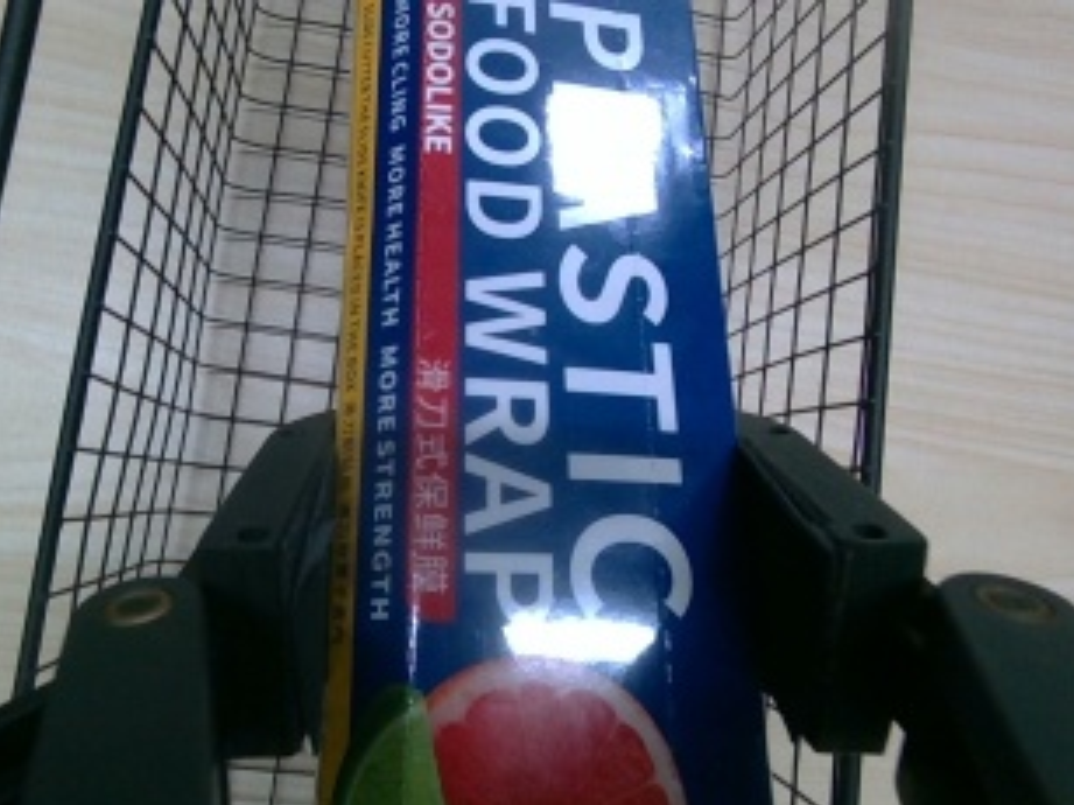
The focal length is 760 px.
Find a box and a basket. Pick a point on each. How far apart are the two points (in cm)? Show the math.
Box: pixel (543, 708), depth ≈ 7.7 cm
Basket: pixel (204, 358), depth ≈ 21.0 cm
Offset in the image plane ≈ 9.1 cm
Depth offset = 21.0 - 7.7 = 13.3 cm
Distance = √(offset in the image plane² + depth offset²) = √(9.1² + 13.3²) = 16.1 cm
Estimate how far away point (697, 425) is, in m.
0.090
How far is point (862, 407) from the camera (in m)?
0.147
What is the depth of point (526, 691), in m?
0.078
